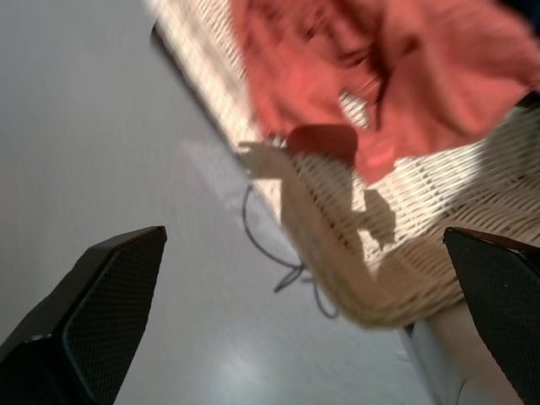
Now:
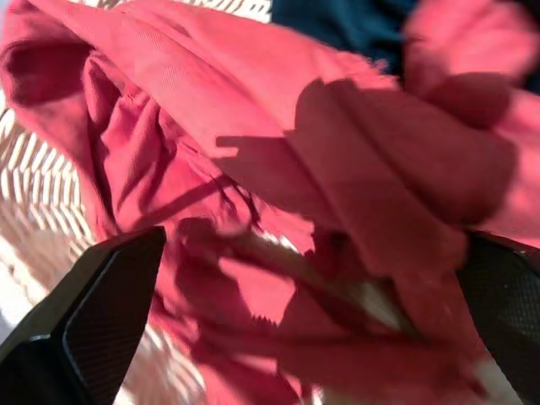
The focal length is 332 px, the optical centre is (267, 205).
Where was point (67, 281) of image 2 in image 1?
on the gripper
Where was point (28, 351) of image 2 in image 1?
on the gripper
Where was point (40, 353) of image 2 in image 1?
on the gripper
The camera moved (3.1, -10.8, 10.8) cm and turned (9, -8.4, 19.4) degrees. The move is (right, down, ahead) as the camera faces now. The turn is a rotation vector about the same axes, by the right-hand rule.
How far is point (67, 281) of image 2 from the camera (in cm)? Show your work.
In image 1: it moves with the camera, so can't triangulate
Depth by eye ≈ 7.2 cm
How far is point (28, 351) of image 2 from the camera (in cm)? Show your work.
In image 1: it moves with the camera, so can't triangulate
Depth by eye ≈ 5.7 cm
